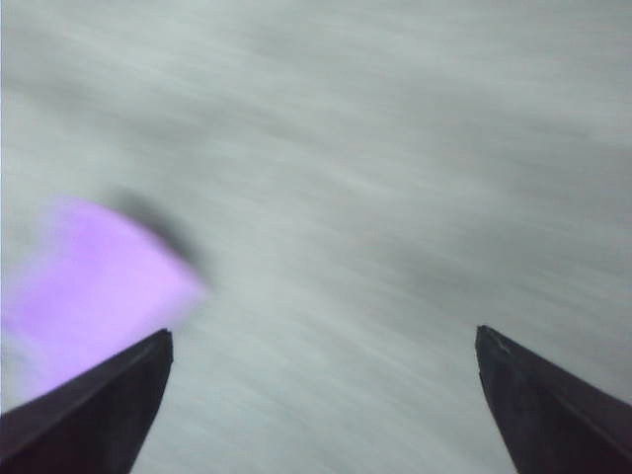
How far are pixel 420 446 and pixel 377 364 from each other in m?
0.050

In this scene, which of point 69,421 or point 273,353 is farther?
point 273,353

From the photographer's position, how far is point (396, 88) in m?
0.329

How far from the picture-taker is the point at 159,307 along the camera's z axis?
0.991 feet

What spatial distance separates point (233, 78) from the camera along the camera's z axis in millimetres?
362

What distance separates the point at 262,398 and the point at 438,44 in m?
0.278

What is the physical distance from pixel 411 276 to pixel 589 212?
0.375 feet

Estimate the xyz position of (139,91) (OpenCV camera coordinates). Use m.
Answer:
(-0.156, -0.122, 0.378)

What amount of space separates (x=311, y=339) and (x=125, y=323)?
12.5 cm

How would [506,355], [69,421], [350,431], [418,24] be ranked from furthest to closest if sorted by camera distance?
1. [418,24]
2. [350,431]
3. [506,355]
4. [69,421]

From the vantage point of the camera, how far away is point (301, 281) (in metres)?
0.299

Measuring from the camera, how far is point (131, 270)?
0.973ft

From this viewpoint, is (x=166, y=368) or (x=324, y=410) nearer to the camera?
(x=166, y=368)

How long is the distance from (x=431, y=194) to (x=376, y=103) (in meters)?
0.082

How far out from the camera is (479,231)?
0.938ft

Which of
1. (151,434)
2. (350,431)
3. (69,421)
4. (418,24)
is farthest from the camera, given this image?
(418,24)

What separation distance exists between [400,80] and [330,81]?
0.174 feet

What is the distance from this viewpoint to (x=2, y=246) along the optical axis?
1.173 feet

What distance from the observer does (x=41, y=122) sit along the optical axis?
0.390 m

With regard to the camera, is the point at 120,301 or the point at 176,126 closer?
the point at 120,301

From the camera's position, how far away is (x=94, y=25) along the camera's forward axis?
416mm

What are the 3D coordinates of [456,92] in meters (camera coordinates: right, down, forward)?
(0.094, -0.102, 0.318)

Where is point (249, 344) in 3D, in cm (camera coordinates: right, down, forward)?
(-4.9, 7.1, 29.3)
